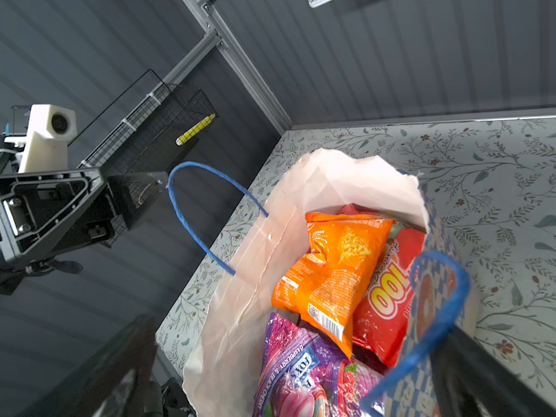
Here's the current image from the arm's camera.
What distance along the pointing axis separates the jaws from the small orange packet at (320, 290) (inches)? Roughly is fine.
Approx. 5 in.
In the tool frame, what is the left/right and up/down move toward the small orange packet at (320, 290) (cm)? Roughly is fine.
Right 3 cm, down 14 cm.
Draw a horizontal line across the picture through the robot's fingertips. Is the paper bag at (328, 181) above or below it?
Above.
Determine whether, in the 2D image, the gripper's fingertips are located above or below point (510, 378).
Above.
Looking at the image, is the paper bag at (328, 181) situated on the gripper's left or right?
Right.
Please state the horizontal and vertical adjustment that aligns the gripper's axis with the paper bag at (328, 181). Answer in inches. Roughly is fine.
Right 2 in, down 3 in.
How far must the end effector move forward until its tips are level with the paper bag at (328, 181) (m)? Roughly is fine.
Approx. 0.24 m.
